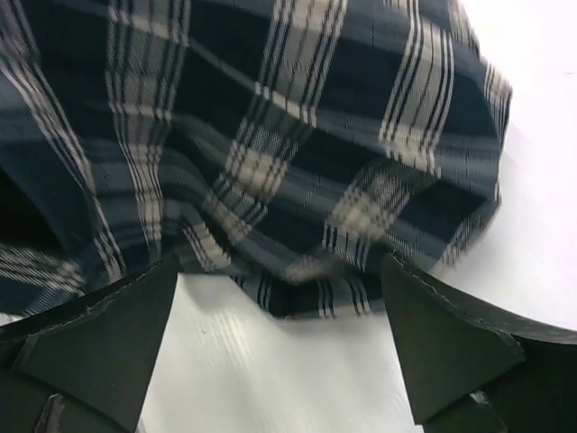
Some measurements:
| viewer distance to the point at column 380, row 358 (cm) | 27.7 |
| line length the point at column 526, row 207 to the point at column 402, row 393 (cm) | 18.5 |
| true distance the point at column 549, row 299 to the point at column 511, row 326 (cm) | 24.7 |
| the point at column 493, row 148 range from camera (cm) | 21.8 |
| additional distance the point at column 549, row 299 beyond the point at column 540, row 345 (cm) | 21.2 |
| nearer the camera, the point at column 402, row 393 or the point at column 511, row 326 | point at column 511, row 326 |
